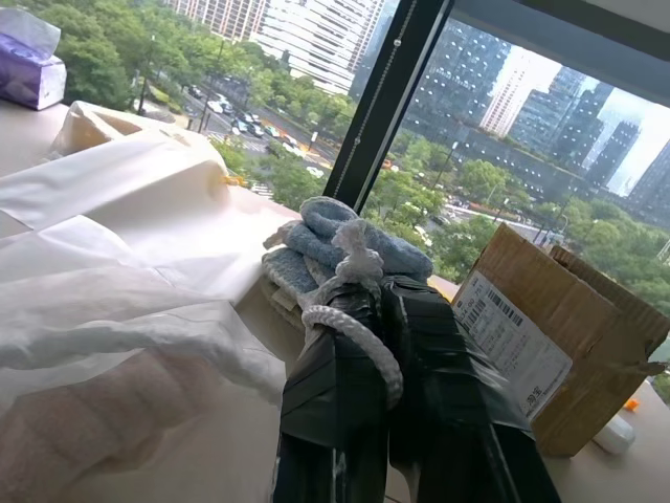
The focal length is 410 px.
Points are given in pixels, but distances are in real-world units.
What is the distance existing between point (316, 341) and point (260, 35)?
836mm

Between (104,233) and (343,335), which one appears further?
(104,233)

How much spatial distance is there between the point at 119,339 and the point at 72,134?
41.1 cm

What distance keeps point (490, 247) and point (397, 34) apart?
0.39 m

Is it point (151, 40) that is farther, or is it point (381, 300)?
point (151, 40)

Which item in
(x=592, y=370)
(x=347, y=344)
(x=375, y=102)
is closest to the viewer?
(x=347, y=344)

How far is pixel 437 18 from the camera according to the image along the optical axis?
1.848 feet

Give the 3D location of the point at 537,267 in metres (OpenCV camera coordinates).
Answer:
(0.147, 0.011, 0.292)

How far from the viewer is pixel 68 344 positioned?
13.3cm

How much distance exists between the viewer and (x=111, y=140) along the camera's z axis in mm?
424

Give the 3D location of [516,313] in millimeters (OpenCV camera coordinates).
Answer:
(134, 44, 295)

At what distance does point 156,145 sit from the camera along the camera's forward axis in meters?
0.42

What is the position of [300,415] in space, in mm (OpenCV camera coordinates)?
(-4, 22, 57)

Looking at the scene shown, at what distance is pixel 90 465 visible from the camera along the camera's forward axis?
14.7cm

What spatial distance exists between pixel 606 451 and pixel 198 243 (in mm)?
402

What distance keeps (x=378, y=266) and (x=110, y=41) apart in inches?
35.84

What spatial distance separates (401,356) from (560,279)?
0.823 ft

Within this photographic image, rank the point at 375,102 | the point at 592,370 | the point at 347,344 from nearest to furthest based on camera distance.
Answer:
the point at 347,344 < the point at 592,370 < the point at 375,102

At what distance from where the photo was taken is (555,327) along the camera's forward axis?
27.0 centimetres

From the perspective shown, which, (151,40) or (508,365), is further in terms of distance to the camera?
(151,40)

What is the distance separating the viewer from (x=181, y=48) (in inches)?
31.71

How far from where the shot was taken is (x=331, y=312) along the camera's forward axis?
0.07 meters

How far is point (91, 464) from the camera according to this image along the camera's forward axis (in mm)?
144
